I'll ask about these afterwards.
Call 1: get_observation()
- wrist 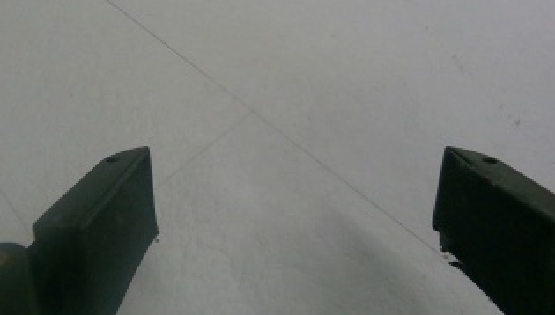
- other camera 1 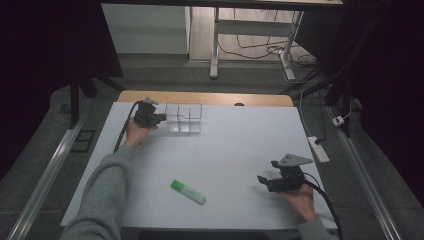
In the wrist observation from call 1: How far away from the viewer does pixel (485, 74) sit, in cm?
about 17.6 centimeters

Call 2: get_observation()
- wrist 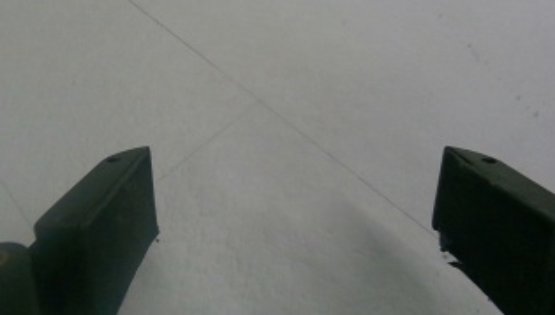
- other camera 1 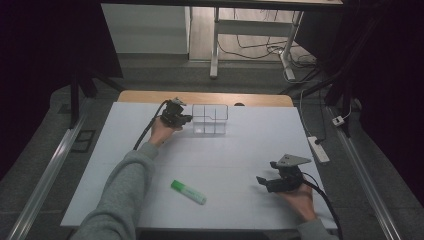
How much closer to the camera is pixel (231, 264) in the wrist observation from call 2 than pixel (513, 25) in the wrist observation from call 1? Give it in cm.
7.1 centimeters

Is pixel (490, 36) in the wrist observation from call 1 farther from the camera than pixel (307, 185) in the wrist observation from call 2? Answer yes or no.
yes

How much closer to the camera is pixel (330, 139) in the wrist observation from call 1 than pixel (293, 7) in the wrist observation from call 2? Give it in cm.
3.2 centimeters

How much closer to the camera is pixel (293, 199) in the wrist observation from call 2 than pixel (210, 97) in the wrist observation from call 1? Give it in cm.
3.0 centimeters

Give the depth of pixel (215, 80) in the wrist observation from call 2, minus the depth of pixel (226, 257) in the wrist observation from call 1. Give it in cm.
3.4 centimeters

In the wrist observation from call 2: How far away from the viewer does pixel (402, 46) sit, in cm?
about 17.4 centimeters

